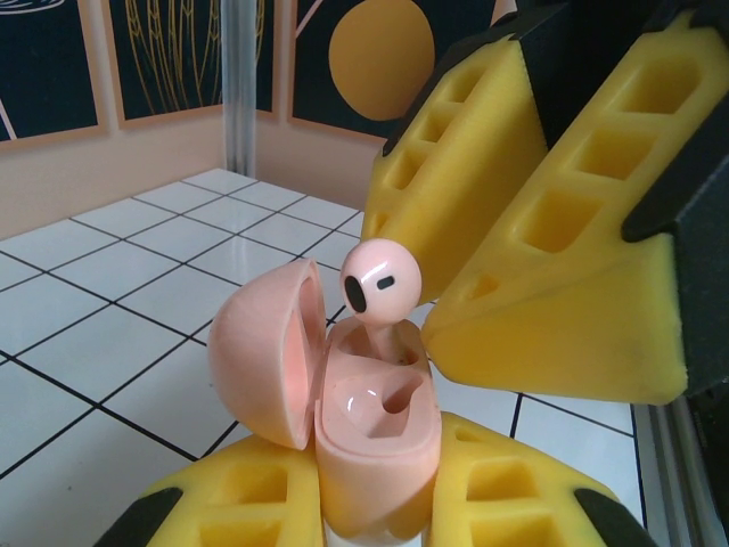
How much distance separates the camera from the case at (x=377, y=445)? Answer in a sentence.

Along the camera's viewing axis, the case at (x=377, y=445) is 6.5 centimetres out.

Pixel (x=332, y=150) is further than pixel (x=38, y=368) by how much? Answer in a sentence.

The depth of pixel (x=332, y=150) minus the depth of pixel (x=38, y=368) comes out to 42.4 centimetres.

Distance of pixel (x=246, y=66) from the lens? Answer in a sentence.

The distance between the camera and pixel (x=246, y=66) comes out to 77.7 centimetres.

